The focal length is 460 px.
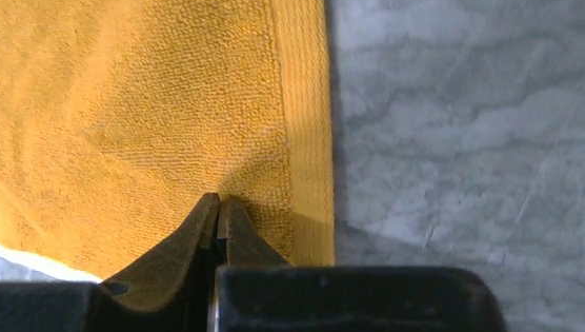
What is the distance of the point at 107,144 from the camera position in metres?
0.166

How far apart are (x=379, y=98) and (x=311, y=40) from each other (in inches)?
0.93

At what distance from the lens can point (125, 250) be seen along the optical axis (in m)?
0.180

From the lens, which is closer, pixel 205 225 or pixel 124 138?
pixel 205 225

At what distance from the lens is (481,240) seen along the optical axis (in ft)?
0.394

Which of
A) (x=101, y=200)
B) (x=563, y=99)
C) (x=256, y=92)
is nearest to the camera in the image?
(x=563, y=99)

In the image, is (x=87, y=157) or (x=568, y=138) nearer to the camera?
(x=568, y=138)

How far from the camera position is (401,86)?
0.118 metres

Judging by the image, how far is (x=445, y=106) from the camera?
0.115 metres

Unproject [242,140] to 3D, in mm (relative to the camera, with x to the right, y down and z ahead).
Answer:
(-16, -8, 141)

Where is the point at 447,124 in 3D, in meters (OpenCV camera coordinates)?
(0.037, -0.010, 0.116)

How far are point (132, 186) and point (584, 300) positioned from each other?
140 mm

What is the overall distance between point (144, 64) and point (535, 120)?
0.372ft

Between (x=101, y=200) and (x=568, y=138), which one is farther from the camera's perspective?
(x=101, y=200)

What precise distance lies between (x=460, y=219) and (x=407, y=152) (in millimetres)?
21

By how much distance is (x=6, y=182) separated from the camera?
203 mm

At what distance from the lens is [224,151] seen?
0.145 meters

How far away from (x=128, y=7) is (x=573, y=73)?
0.125 metres

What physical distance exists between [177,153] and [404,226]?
0.253 ft

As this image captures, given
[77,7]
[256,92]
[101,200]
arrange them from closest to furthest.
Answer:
[256,92], [77,7], [101,200]

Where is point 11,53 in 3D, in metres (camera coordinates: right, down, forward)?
(-0.120, -0.048, 0.179)

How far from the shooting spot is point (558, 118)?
10.5 cm

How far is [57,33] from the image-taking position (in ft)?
0.538
